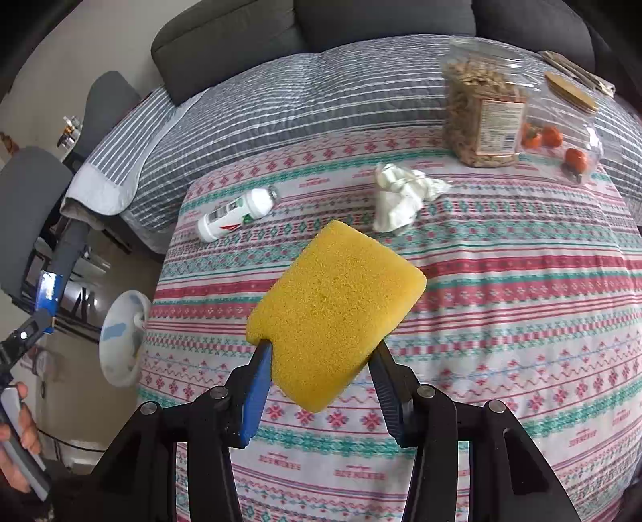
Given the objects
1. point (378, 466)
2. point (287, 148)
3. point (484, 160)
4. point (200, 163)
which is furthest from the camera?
point (200, 163)

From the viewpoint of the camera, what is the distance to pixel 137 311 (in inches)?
16.43

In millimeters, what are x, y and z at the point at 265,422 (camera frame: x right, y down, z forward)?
(-52, 128, 196)

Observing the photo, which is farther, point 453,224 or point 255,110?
point 255,110

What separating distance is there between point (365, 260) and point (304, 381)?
0.202 ft

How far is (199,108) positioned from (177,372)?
2.209 ft

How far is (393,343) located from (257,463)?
0.550ft

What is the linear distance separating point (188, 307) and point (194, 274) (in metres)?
0.05

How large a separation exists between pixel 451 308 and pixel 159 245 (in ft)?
2.53

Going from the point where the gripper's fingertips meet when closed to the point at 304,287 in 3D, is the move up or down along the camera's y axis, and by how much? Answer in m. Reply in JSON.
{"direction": "up", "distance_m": 0.034}

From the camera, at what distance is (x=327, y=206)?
0.898 feet

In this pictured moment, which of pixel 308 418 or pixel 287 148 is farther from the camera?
pixel 287 148

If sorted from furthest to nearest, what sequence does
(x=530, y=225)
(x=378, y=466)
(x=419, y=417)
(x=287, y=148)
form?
(x=287, y=148) > (x=530, y=225) > (x=378, y=466) > (x=419, y=417)

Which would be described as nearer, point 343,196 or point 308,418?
point 308,418

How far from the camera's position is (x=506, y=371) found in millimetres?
147

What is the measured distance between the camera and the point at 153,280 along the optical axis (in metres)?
0.86

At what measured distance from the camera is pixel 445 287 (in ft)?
0.64

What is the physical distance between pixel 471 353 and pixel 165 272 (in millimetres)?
398

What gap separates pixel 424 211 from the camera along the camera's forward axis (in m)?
0.23

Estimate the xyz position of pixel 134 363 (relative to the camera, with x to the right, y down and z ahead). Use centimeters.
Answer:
(-41.8, 18.1, 41.1)

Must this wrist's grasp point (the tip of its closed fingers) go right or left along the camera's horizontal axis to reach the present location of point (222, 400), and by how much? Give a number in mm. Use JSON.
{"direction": "left", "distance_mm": 34}

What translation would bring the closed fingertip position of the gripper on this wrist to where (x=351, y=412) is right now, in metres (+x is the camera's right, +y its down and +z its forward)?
(0.022, 0.069, 0.051)

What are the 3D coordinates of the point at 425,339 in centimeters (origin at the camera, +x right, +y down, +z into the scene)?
(8.3, 4.6, 18.5)

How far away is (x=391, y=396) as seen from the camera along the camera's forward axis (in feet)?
0.26

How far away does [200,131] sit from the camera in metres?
0.39

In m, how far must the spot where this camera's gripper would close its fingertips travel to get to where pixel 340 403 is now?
0.09

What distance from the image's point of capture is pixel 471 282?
0.612 ft
